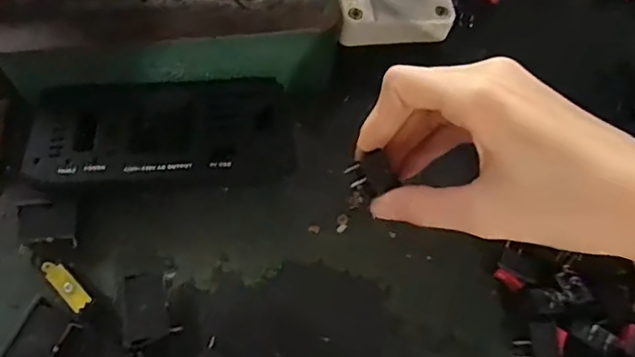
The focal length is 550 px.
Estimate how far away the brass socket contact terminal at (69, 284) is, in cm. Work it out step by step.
Edge pixels: (45, 262), (83, 309)
Real size ≈ 3.0 cm
Apparent size = √((83 - 45)² + (309 - 262)²) = 60 px
Depth = focal length × real size / apparent size = 550 × 3.0 / 60 = 27.5 cm
